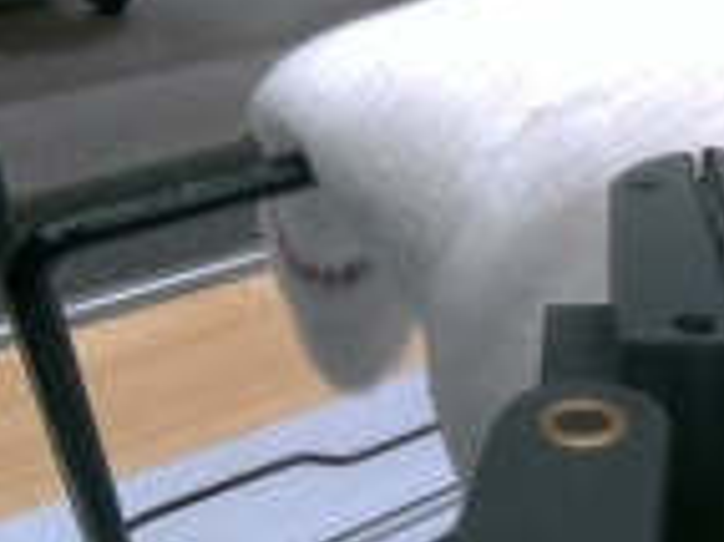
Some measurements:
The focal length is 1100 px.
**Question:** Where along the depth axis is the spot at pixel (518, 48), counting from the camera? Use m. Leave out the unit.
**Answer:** 0.121

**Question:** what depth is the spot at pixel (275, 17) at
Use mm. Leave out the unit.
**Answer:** 1819

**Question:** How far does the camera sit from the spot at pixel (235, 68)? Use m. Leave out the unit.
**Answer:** 1.703

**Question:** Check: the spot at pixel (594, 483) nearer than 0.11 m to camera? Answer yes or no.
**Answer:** Yes.

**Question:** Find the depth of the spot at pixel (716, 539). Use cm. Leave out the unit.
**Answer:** 7.7

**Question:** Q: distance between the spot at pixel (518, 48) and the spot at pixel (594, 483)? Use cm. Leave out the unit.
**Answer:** 6.8

